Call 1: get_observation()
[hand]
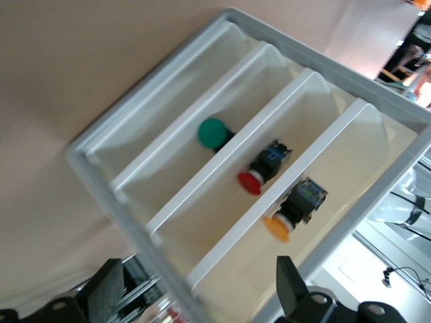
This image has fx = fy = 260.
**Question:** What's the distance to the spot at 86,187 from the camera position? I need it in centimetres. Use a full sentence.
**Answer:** The camera's distance to the spot at 86,187 comes out to 39.7 cm.

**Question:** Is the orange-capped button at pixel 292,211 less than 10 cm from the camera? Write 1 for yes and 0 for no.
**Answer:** 0

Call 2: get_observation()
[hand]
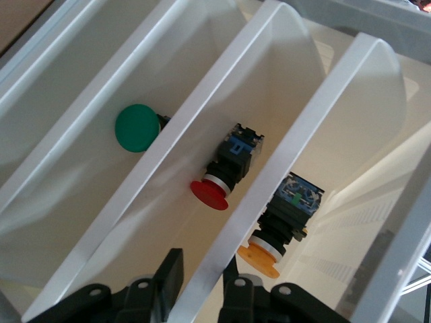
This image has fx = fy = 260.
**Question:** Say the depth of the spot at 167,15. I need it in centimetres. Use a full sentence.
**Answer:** Measured from the camera, the spot at 167,15 is 20.0 cm away.

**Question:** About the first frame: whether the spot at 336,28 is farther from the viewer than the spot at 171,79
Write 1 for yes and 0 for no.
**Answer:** 1

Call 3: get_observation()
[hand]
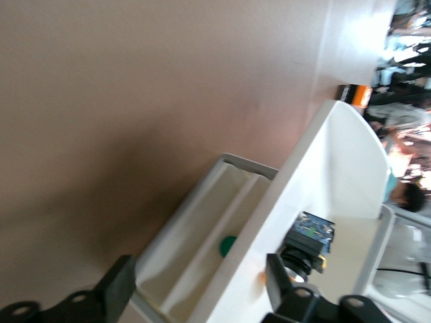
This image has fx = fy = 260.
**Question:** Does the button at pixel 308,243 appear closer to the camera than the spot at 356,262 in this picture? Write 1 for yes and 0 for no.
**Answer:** 1

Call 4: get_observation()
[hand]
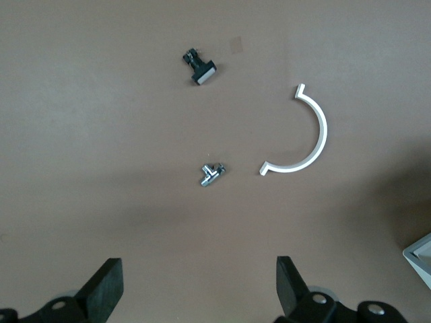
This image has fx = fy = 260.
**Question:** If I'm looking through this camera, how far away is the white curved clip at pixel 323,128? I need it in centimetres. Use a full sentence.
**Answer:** In camera coordinates, the white curved clip at pixel 323,128 has a depth of 51.6 cm.

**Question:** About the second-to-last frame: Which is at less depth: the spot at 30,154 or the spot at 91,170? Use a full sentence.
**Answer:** Measured from the camera, the closer of the spot at 30,154 and the spot at 91,170 is the spot at 30,154.

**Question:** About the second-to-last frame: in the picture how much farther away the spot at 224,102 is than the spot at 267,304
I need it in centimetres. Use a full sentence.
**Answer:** The front-to-back separation from the spot at 267,304 back to the spot at 224,102 is 18.5 cm.

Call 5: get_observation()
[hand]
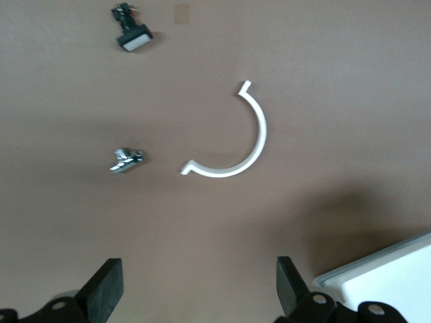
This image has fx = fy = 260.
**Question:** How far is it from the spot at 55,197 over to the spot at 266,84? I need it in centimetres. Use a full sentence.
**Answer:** Measured point to point, the spot at 55,197 and the spot at 266,84 are 43.8 cm apart.

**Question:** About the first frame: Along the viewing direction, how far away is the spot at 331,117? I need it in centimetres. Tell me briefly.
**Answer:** The depth of the spot at 331,117 is 32.3 cm.

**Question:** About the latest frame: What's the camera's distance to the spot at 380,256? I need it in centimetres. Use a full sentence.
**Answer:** Seen from the camera, the spot at 380,256 lies at a depth of 52.7 cm.

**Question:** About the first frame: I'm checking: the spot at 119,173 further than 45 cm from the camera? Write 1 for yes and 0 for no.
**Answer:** 0

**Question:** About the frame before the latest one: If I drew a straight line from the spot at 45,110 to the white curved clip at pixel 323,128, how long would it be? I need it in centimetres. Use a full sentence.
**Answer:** The distance from the spot at 45,110 to the white curved clip at pixel 323,128 is 57.8 cm.

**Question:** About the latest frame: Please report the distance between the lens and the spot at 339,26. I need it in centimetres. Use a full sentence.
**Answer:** Seen from the camera, the spot at 339,26 lies at a depth of 42.6 cm.

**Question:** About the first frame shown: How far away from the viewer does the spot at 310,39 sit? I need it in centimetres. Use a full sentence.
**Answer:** By my estimate, the spot at 310,39 is 57.6 cm from the camera.

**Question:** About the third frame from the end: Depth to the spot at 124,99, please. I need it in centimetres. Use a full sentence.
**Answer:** The camera is separated from the spot at 124,99 by 31.2 cm.

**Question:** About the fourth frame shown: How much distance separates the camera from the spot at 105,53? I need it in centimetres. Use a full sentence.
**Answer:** The camera's distance to the spot at 105,53 comes out to 52.2 cm.

